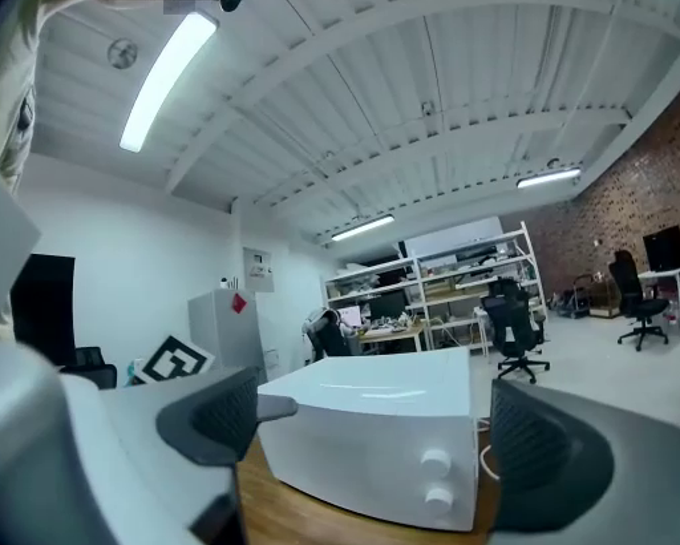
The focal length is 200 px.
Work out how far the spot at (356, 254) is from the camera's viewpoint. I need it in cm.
About 476.9 centimetres
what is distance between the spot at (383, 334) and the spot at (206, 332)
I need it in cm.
About 214.6 centimetres
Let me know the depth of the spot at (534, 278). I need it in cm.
About 236.6 centimetres
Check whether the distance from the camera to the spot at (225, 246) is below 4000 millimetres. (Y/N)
Y
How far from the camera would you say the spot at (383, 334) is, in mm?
About 2683 millimetres
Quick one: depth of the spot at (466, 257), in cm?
About 338.6 centimetres
